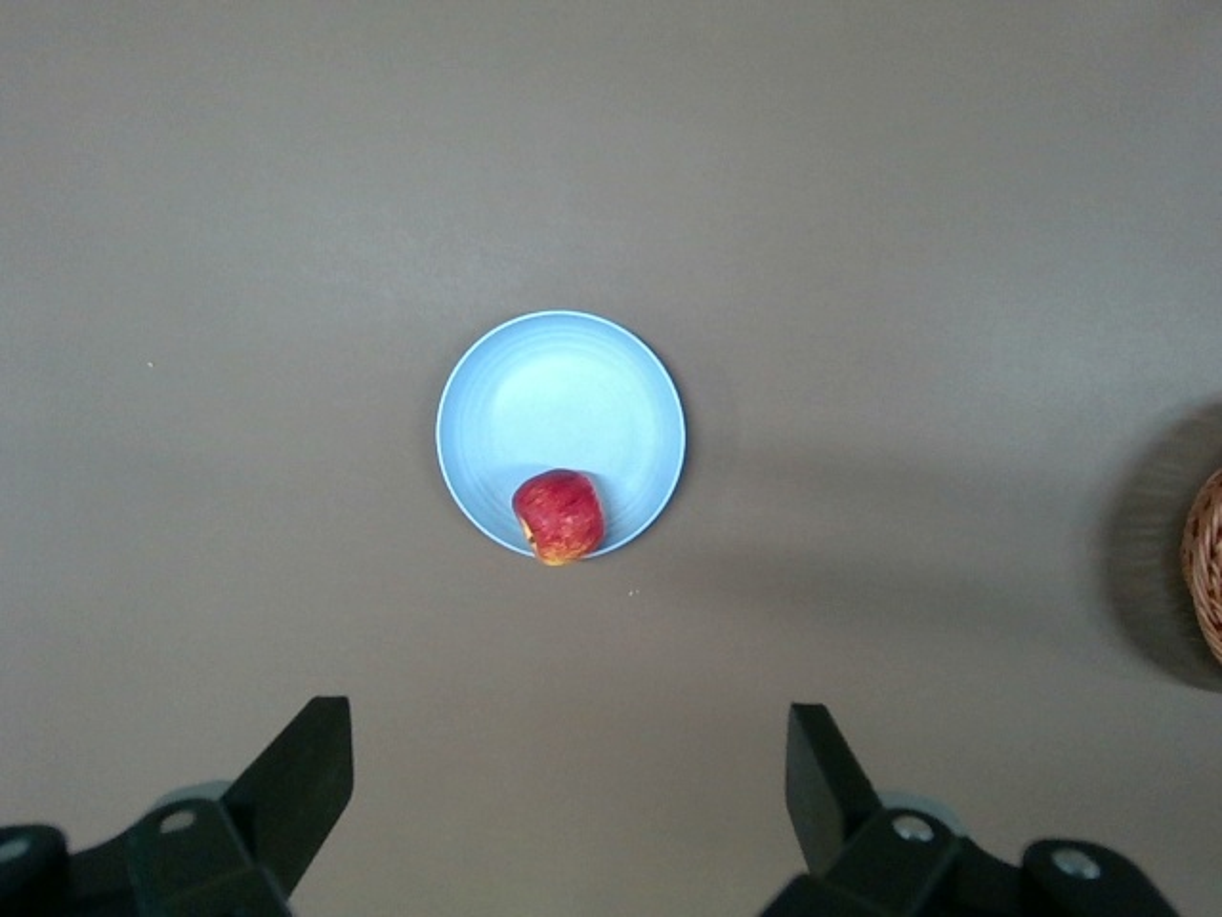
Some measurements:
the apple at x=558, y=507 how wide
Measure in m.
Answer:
around 0.060 metres
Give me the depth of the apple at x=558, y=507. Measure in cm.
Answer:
around 55.2 centimetres
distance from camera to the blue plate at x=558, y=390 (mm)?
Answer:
around 605 millimetres
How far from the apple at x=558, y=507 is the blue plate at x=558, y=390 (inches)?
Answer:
around 4.2 inches
